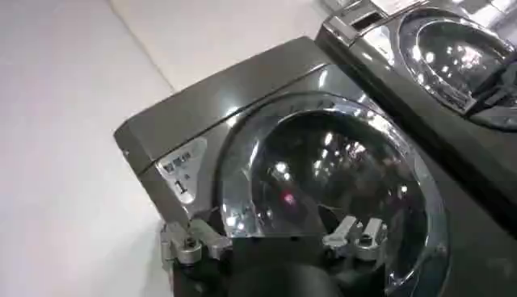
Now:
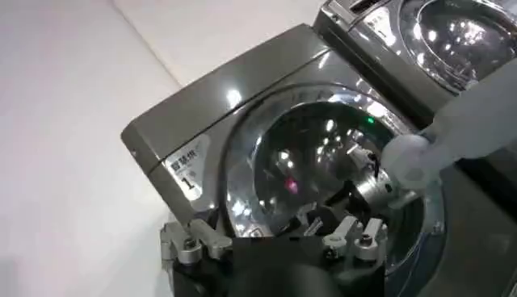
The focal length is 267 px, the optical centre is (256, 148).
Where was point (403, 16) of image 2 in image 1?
[402, 35]
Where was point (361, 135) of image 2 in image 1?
[361, 149]
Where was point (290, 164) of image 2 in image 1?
[287, 176]
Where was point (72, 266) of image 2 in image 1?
[50, 277]
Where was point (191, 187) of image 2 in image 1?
[184, 190]
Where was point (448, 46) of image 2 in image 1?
[446, 68]
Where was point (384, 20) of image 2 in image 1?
[385, 38]
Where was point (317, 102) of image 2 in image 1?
[317, 111]
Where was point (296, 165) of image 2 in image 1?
[293, 177]
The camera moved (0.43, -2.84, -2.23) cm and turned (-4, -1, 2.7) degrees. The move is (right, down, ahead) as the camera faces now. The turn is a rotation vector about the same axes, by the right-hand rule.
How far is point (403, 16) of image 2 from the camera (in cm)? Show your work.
Same point in image 1: (402, 35)
Lens distortion: small
With the camera's turn undone = (402, 35) rotated by (4, 1, -2.7) degrees = (407, 4)
Parallax in y = 4 - 16 = -12 px
Pixels from centre = 4 - 148 = -144 px
Depth = (focal length · move down - pixels from centre · move ahead) / parallax = (267 · (-2.84) - (-144) · (-2.23)) / (-12) = (-758.28 - 321.12) / (-12) = -1079.4 / (-12) = 90.0 cm
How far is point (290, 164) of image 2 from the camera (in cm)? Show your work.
Same point in image 1: (287, 176)
Lens distortion: small
With the camera's turn undone = (287, 176) rotated by (4, 1, -2.7) degrees = (292, 156)
Parallax in y = 156 - 164 = -8 px, too small to triangulate
Estimated depth ≈ 70.9 cm
